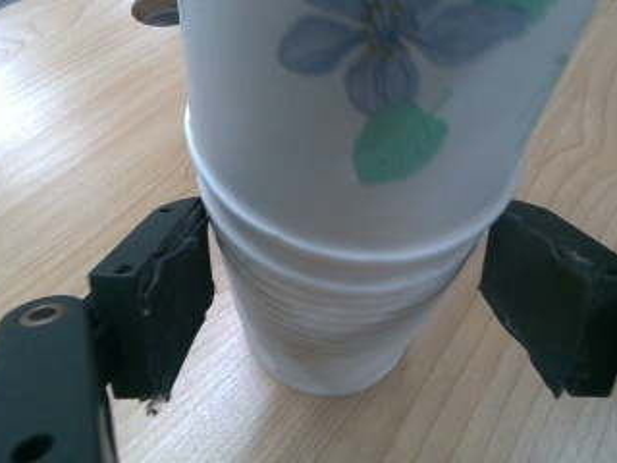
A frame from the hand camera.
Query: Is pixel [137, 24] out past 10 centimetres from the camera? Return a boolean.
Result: true
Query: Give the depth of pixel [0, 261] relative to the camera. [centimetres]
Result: 19.4 centimetres
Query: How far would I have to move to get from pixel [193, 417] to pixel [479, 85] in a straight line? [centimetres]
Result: 15.6 centimetres
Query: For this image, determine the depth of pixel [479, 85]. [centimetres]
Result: 4.7 centimetres
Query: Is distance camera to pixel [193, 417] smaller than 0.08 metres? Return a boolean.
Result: false
